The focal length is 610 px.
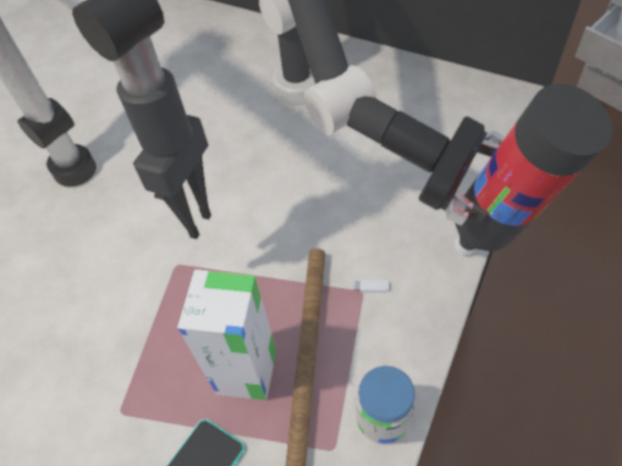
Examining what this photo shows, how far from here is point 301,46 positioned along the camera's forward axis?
1001 millimetres

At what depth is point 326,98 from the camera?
2.412 ft

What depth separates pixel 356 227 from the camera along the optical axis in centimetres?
92.4

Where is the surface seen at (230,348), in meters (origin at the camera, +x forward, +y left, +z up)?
(0.649, 0.085, -0.123)

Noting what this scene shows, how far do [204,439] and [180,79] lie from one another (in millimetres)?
664

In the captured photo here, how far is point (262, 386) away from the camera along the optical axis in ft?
2.436

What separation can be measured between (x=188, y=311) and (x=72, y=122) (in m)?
0.449

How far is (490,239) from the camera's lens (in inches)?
30.05

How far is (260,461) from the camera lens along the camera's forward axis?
0.738 metres

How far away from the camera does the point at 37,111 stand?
2.908 ft

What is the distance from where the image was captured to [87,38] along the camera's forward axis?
561mm

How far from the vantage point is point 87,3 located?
1.735 ft

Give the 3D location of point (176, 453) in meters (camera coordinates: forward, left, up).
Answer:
(0.743, 0.163, -0.268)

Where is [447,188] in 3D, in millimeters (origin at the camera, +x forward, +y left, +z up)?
(705, -160, 52)
